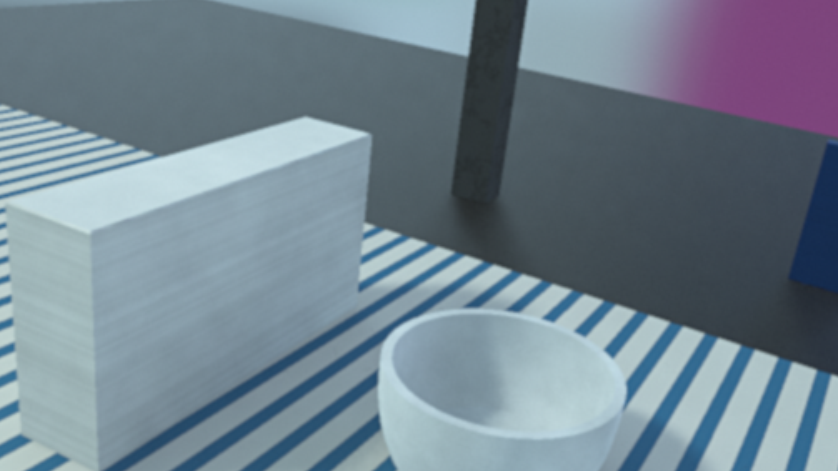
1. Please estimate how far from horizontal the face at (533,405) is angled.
67°.
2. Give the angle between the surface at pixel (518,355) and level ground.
83°.
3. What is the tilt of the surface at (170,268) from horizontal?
90°.
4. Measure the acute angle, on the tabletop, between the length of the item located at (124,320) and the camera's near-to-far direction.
26°.
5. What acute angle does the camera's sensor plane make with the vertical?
22°.
